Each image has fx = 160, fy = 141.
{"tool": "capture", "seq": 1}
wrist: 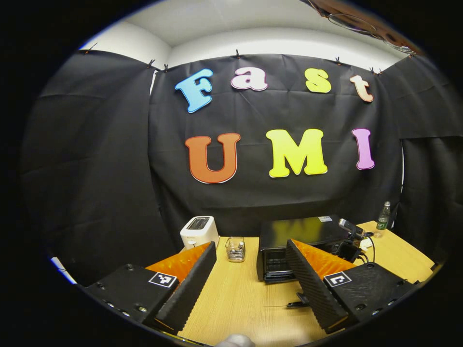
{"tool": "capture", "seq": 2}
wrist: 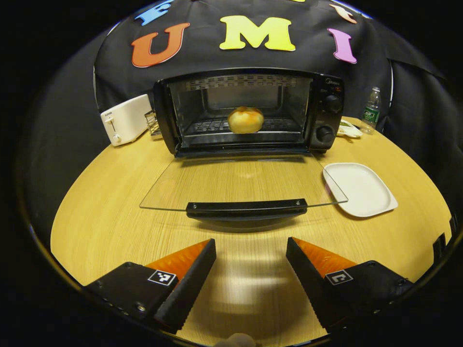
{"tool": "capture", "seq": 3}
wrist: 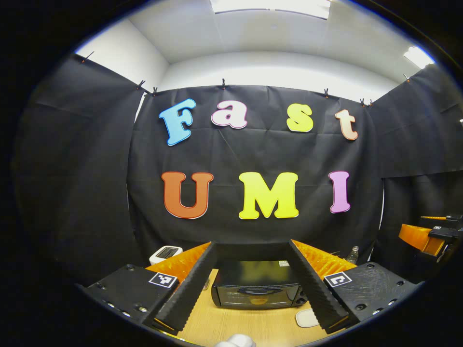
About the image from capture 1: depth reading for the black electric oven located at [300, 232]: 41.6 cm
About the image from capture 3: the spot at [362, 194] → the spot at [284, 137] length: 65.9 cm
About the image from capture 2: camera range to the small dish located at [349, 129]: 33.7 cm
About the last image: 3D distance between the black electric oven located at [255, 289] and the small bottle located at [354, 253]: 46.5 cm
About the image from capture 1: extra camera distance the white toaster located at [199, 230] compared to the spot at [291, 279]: 20.8 cm
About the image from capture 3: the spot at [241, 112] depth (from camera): 85.1 cm
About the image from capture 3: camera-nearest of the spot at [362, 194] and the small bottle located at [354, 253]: the small bottle located at [354, 253]
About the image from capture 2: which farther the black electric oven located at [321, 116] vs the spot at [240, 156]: the spot at [240, 156]
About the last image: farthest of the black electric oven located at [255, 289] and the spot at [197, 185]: the spot at [197, 185]
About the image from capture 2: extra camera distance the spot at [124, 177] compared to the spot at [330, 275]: 23.9 cm
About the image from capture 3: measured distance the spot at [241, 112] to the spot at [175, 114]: 42.0 cm
